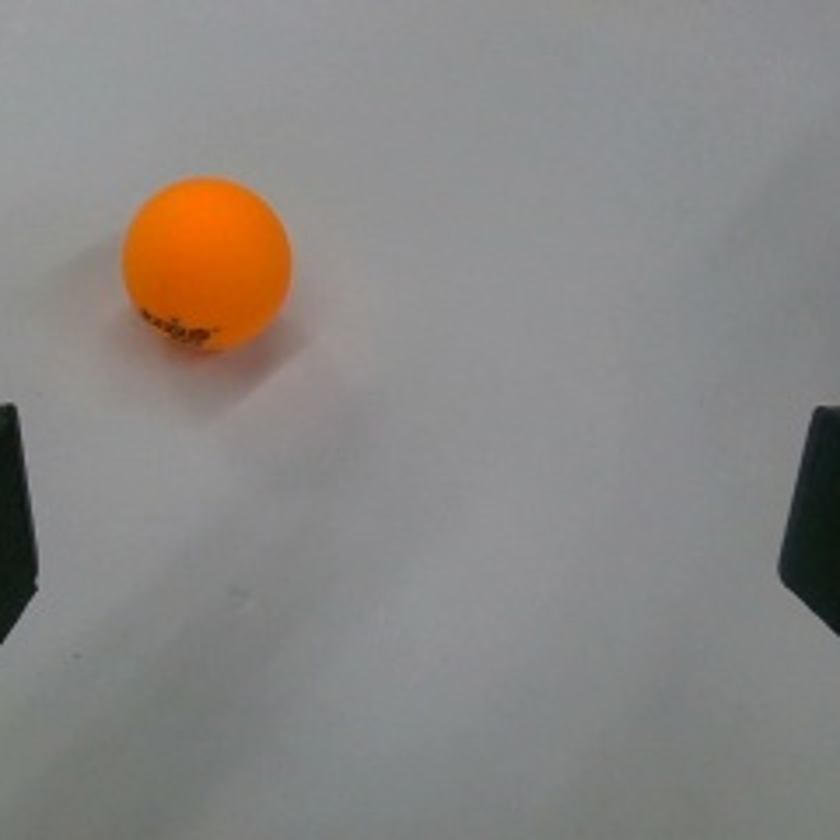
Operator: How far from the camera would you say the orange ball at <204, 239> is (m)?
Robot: 0.167 metres
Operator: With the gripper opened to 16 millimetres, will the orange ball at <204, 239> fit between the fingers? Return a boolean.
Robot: false
